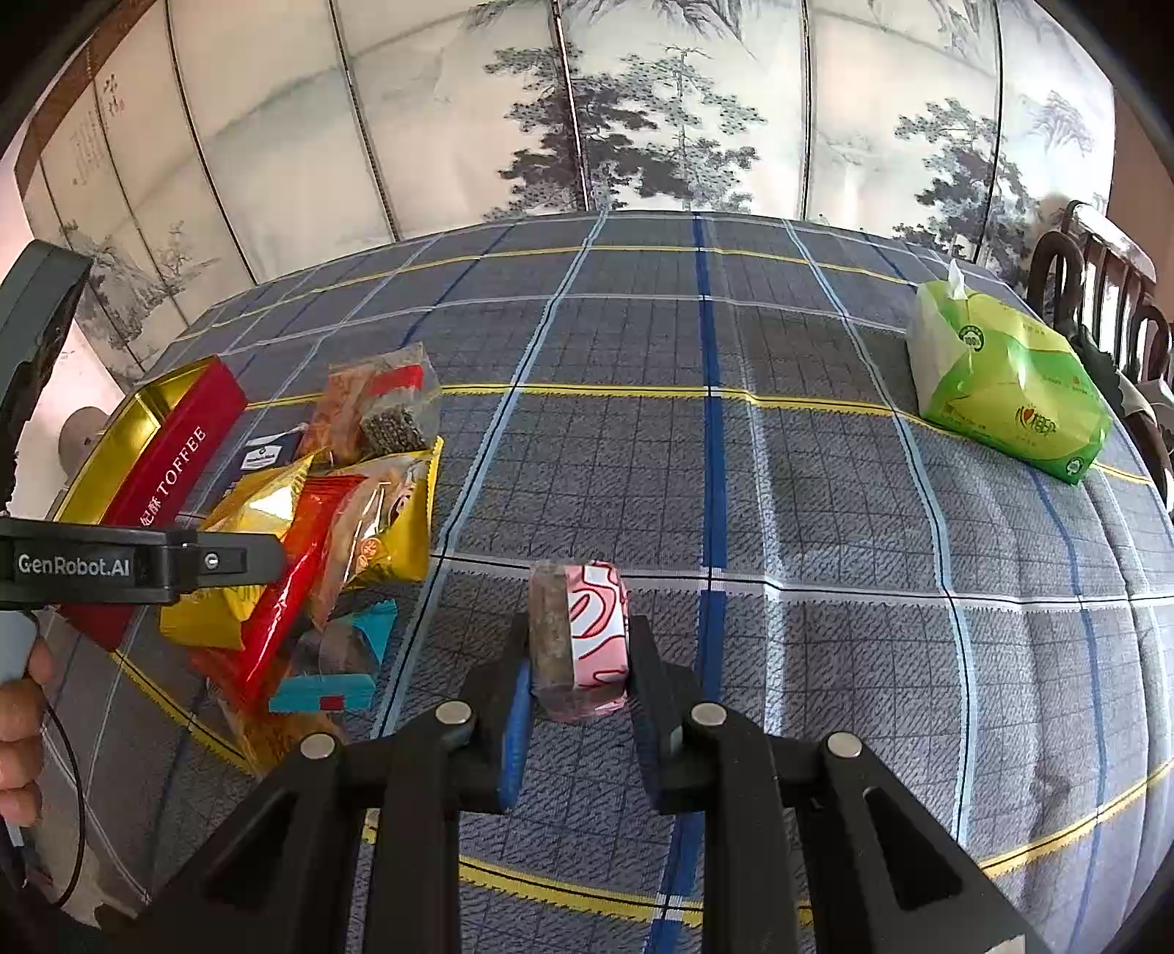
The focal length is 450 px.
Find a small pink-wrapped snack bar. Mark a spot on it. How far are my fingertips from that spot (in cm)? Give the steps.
Where the fingertips would meet: at (581, 632), depth: about 12.9 cm
Small pink-wrapped snack bar: at (577, 604), depth: about 10.4 cm
Ahead = object depth - fingertip depth = 10.4 - 12.9 = -2.5 cm
Right of the fingertips: about -0.1 cm
Down from the fingertips: about -1.4 cm
Straight-line distance = sqrt(ahead^2 + right^2 + down^2) = sqrt((-2.5)^2 + (-0.1)^2 + (-1.4)^2) = 2.9 cm
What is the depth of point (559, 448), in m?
0.206
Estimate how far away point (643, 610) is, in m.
0.151
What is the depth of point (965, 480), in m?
0.163
